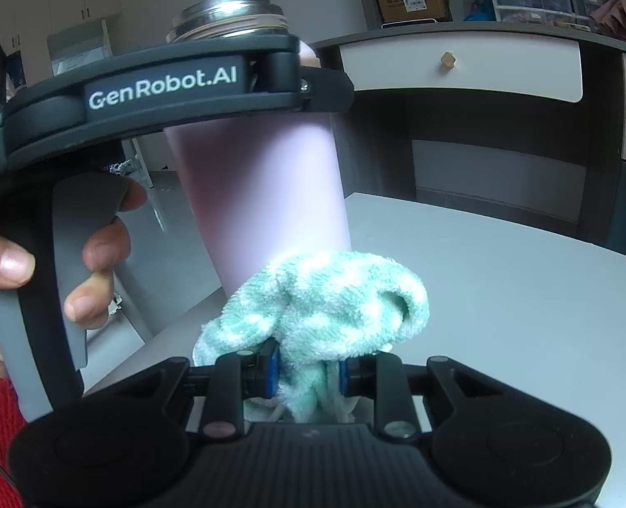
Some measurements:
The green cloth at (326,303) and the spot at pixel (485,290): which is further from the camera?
The spot at pixel (485,290)
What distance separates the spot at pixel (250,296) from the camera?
119 millimetres
